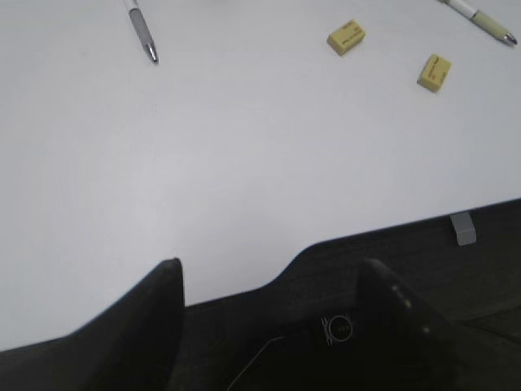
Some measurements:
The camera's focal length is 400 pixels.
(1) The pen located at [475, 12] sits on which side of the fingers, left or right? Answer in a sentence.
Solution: The pen located at [475, 12] is positioned to the gripper's right.
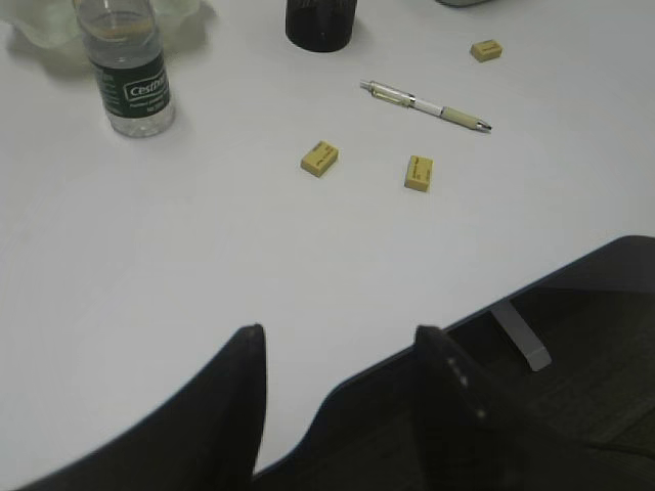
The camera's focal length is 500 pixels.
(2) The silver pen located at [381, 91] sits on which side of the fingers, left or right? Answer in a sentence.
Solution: The silver pen located at [381, 91] is positioned to the gripper's right.
